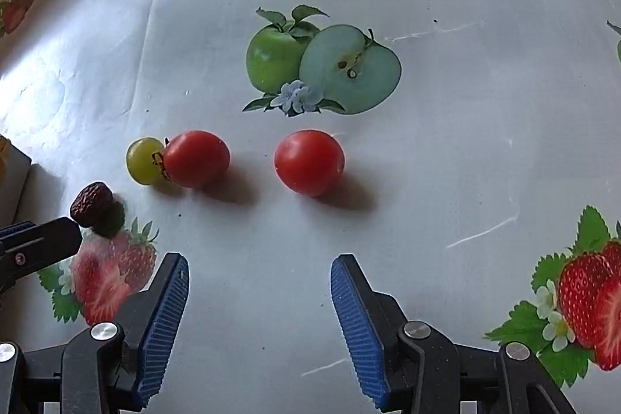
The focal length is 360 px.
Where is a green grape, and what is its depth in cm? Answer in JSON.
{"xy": [142, 159], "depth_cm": 19.0}
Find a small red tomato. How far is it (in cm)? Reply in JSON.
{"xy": [307, 159], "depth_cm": 15.4}
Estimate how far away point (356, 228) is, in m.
0.154
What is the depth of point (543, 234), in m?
0.118
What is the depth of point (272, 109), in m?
0.197
